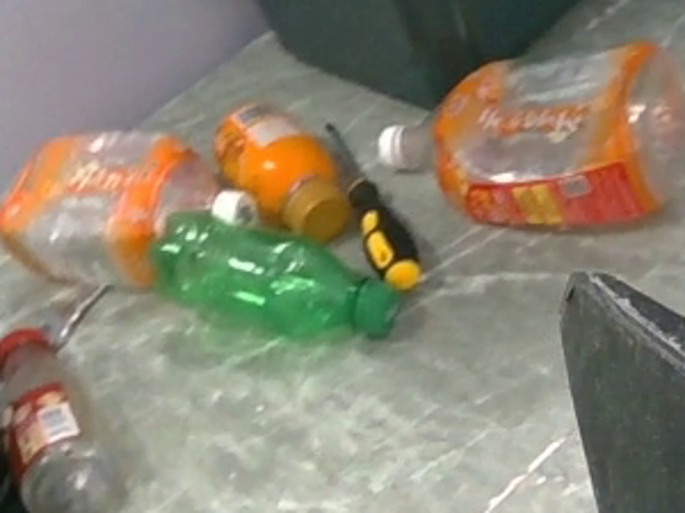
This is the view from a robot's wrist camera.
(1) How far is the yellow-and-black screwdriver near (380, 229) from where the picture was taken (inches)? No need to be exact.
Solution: 24 in
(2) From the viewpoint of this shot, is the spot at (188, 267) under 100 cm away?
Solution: yes
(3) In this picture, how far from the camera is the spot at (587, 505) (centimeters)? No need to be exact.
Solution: 48 cm
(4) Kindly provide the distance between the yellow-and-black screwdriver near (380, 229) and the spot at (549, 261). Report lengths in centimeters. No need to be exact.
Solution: 10 cm
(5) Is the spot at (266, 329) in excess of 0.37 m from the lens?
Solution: yes
